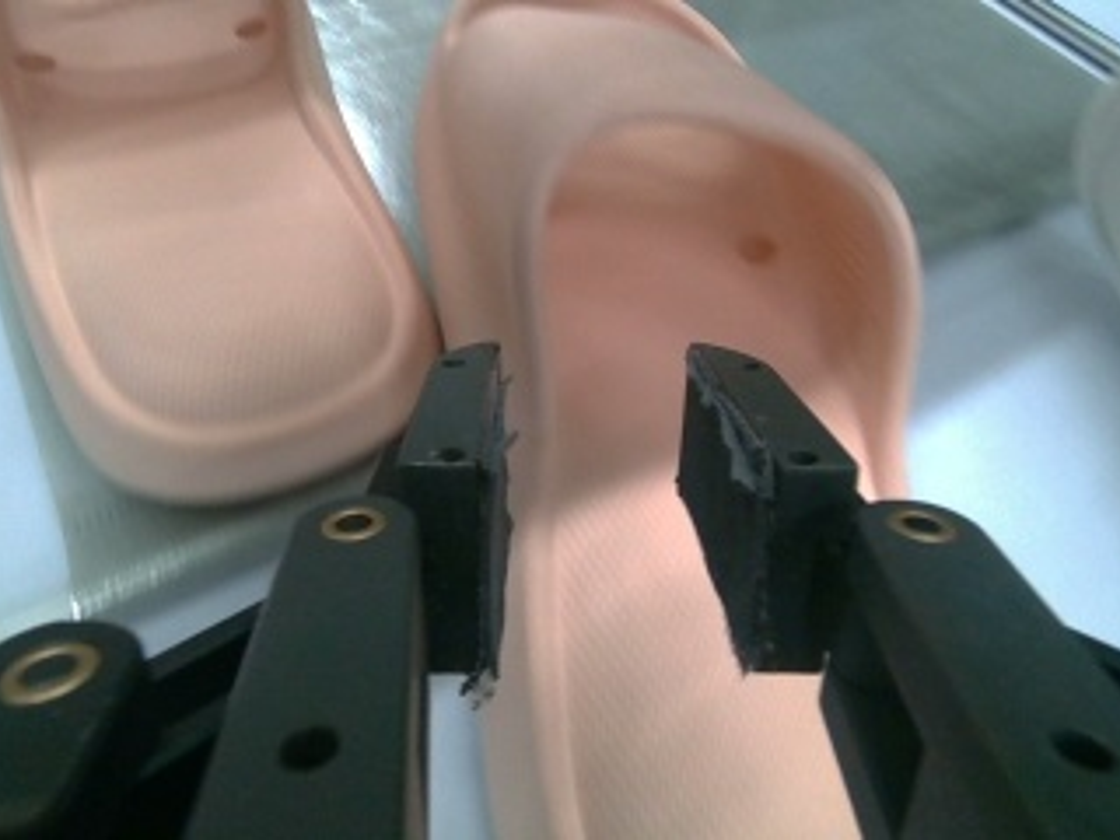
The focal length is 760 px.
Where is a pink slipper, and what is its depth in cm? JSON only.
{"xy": [222, 306], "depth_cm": 16.6}
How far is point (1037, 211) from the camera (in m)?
0.270
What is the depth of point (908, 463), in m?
0.207
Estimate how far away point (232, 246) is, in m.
0.177
